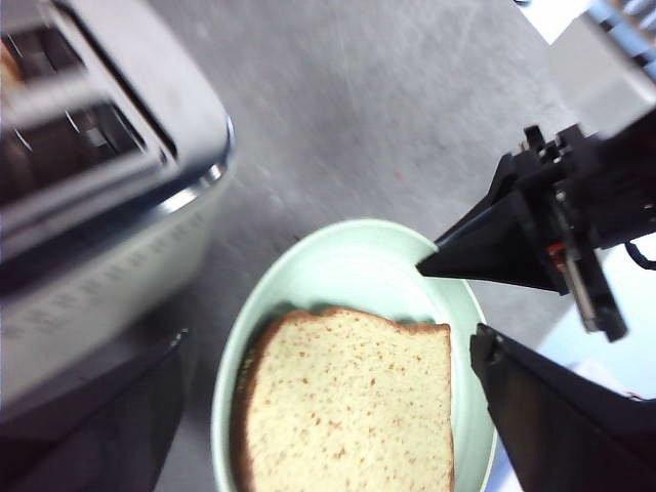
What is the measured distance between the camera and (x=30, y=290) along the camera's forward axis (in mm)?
204

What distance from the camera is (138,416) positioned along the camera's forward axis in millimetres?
98

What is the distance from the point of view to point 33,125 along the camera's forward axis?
9.17 inches

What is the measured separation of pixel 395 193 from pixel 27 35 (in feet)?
1.239

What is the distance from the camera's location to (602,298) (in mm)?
205

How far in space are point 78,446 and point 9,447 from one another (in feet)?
0.050

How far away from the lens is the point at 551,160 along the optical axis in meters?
0.240

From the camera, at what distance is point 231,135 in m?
0.272

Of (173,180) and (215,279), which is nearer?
(173,180)

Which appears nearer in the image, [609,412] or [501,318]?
[609,412]

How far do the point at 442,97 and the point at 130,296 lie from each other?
495 millimetres

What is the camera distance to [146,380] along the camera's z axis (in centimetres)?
10.0

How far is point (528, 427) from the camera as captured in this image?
103mm

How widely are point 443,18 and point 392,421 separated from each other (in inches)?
25.91

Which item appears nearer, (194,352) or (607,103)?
(194,352)

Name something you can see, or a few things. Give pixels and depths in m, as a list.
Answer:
- bread (354, 411): 0.242 m

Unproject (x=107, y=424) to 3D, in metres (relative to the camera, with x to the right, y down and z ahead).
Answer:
(-0.043, 0.033, 0.088)

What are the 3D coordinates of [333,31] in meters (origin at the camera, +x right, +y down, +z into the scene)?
(-0.003, -0.282, 0.612)
